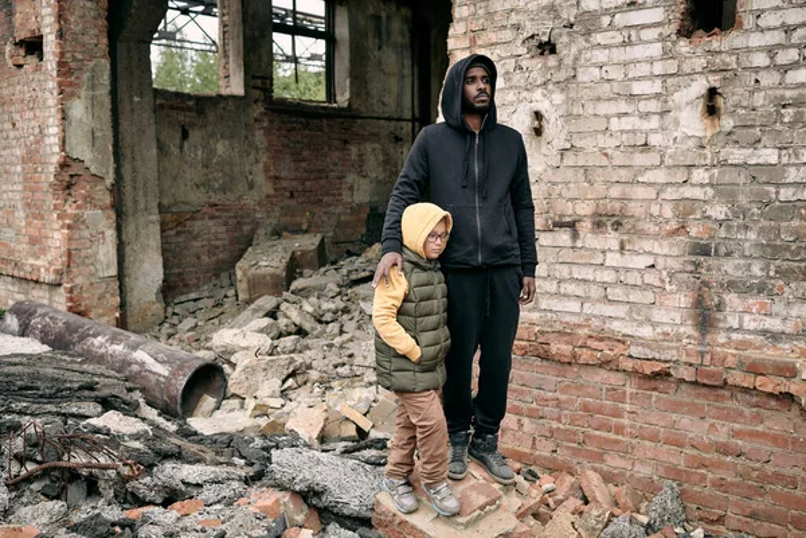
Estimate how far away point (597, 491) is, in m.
4.539
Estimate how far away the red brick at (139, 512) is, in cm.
365.8
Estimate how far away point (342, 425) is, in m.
5.293
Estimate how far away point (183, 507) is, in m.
3.768
